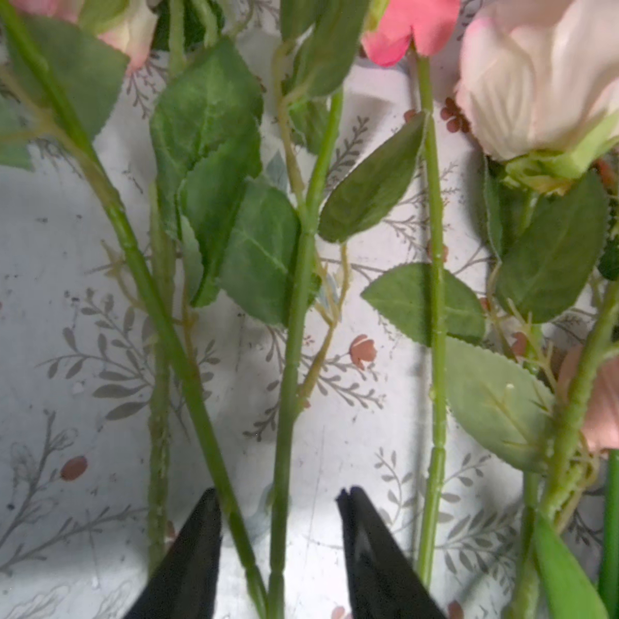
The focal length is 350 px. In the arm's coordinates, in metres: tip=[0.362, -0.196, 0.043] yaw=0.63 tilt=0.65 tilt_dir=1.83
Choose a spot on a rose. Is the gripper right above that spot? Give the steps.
Rose: pixel (561, 63)
Where the gripper would land: (260, 474)
Gap right in the picture ≈ 0.089 m
Gap up in the picture ≈ 0.126 m
Picture right, in the arm's axes = (cos(yaw), sin(yaw)) = (cos(0.63), sin(0.63)) = (0.808, 0.589)
Picture up, in the arm's axes = (-sin(yaw), cos(yaw)) = (-0.589, 0.808)
Move = gap right × picture right + gap up × picture up = 0.089 × (0.808, 0.589) + 0.126 × (-0.589, 0.808) = (-0.002, 0.154) m
Target = tip + move = (0.362, -0.196) + (-0.002, 0.154) = (0.360, -0.042) m
Length of the move = √((-0.002)² + 0.154²) = 0.154 m
Lined up (within 0.02 m)? 0.154 ≥ 0.02, so no
